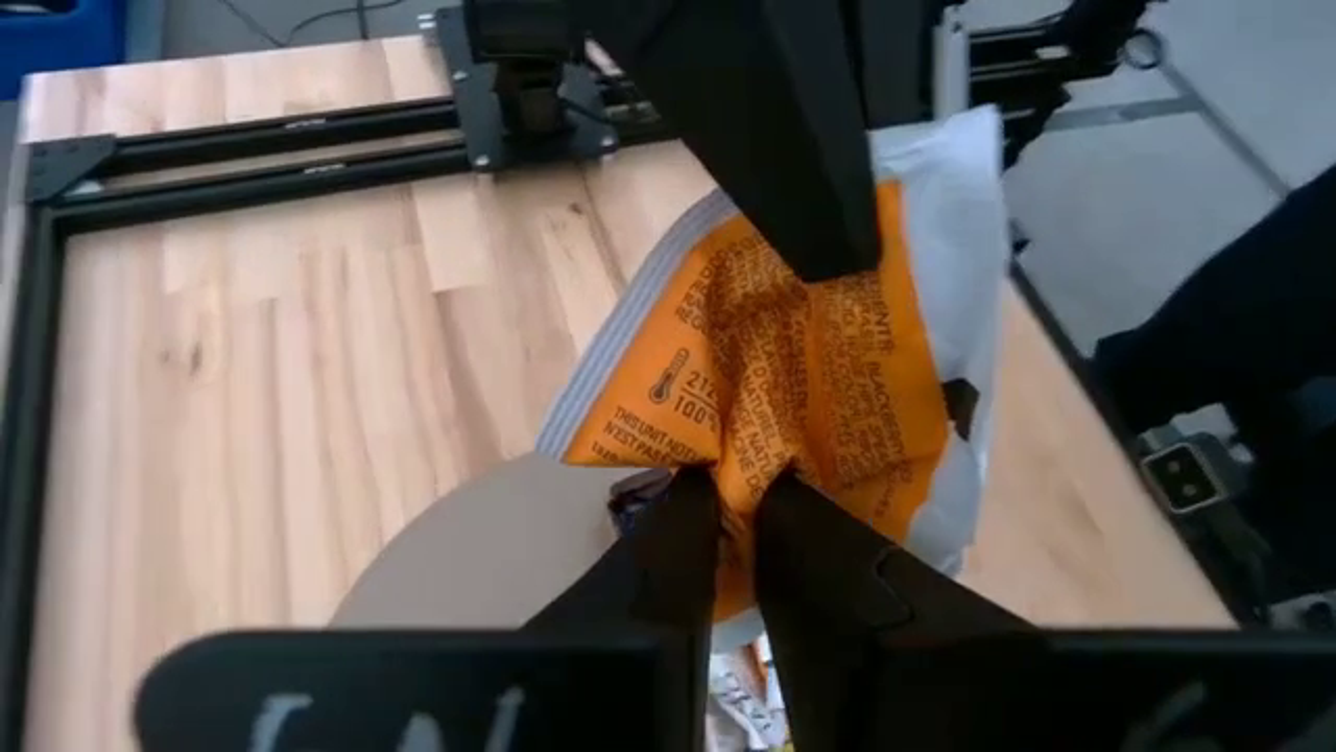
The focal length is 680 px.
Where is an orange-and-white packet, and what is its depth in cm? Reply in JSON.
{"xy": [754, 372], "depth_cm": 9.9}
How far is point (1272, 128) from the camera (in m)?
2.109
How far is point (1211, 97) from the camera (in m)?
2.155
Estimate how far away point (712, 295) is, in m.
0.098
